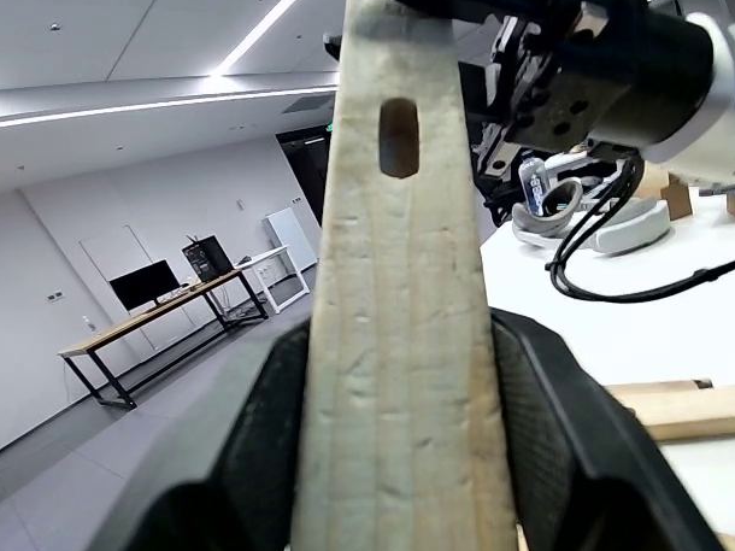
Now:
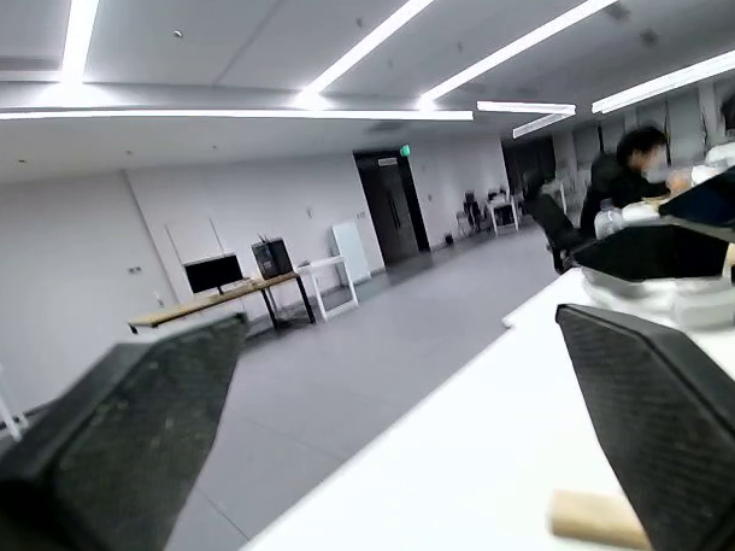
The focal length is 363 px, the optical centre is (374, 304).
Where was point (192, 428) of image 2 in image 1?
on the gripper
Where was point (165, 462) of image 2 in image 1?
on the gripper
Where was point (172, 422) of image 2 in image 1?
on the gripper
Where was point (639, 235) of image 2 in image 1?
moved
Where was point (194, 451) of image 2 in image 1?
on the gripper
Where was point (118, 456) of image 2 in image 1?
on the gripper
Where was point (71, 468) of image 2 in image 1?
on the gripper
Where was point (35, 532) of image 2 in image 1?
on the gripper
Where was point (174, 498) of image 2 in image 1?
on the gripper
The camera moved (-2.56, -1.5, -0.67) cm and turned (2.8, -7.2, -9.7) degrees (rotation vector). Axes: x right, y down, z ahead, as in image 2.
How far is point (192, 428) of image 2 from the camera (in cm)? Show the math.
Same point in image 1: it moves with the camera, so can't triangulate
Depth by eye: about 7.2 cm
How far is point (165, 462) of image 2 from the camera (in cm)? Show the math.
Same point in image 1: it moves with the camera, so can't triangulate
Depth by eye: about 6.4 cm
